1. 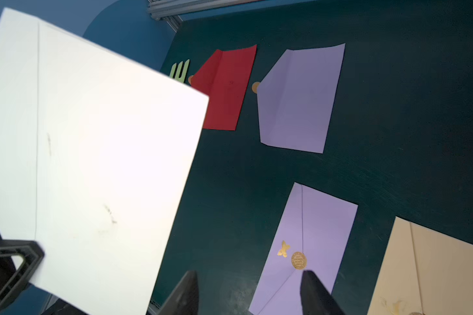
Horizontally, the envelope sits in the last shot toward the left.
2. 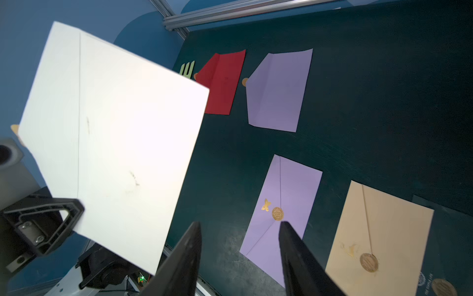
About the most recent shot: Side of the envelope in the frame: left.
